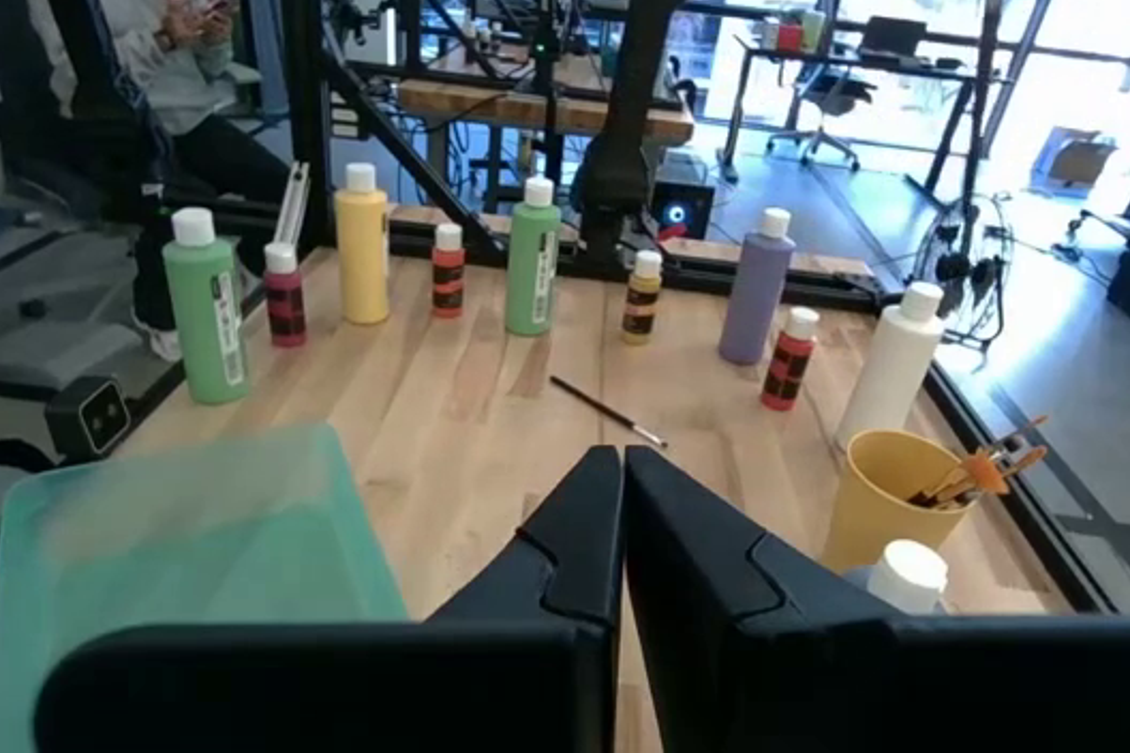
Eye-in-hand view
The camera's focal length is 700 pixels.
Locate the lavender bottle located at (760, 296) first; is the yellow bottle located at (362, 247) on its left or right side in the image? Answer: Left
To bring the loose brush located at (606, 413) to the white bottle located at (895, 364), is the motion to the right or to the left in the image? Answer: Right
vertically in the picture, does the green bottle located at (202, 304) go down or up to reach the green tray located at (191, 542)? Answer: Down
Across the image, toward the white bottle located at (895, 364), which way does the green bottle located at (202, 304) need to go? Left or right? Answer: Right
Answer right or left: where is the white bottle located at (895, 364) relative to the green tray located at (191, 542) in the photo? Answer: Right
The loose brush located at (606, 413) remains still. In the picture, must the green tray located at (191, 542) travel down or up to get to it? Answer: Up
